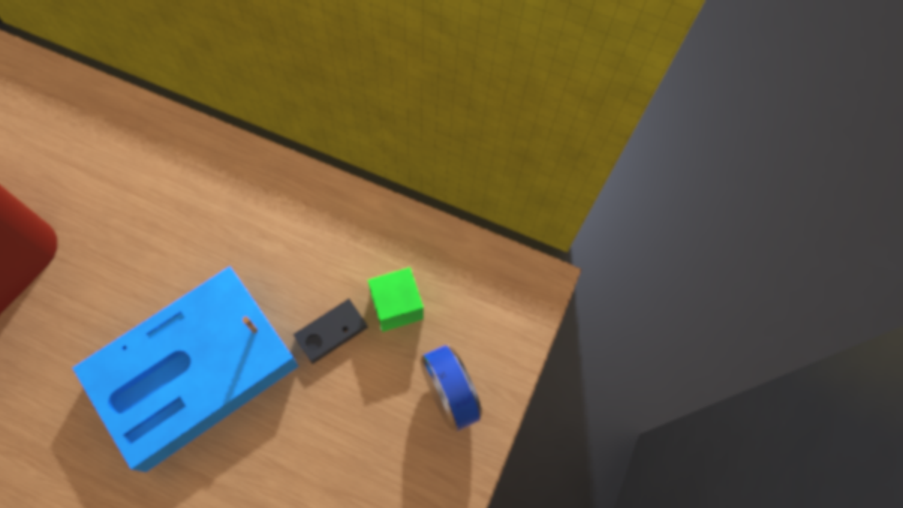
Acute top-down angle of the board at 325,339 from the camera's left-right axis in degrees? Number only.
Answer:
35
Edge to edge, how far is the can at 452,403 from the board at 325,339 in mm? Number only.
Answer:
76
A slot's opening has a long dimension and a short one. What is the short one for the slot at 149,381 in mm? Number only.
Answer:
26
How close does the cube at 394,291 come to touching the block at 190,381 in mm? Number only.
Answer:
99
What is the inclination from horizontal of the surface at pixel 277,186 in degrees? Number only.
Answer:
0
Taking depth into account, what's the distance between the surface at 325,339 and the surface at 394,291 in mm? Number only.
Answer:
93
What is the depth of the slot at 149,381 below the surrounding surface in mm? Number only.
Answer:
18
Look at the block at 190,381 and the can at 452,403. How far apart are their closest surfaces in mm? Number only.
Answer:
133
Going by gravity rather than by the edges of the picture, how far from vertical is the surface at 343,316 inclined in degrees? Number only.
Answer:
90
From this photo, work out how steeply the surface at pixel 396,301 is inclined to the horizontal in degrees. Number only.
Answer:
0
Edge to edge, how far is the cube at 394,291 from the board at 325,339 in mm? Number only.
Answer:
14
